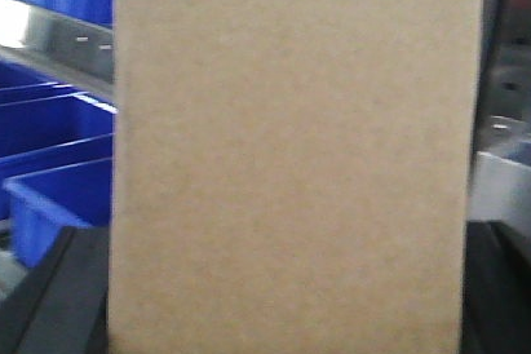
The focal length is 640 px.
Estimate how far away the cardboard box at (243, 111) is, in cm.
8.3
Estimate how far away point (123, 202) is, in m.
0.08
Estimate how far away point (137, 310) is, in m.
0.08
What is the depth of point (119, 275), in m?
0.08
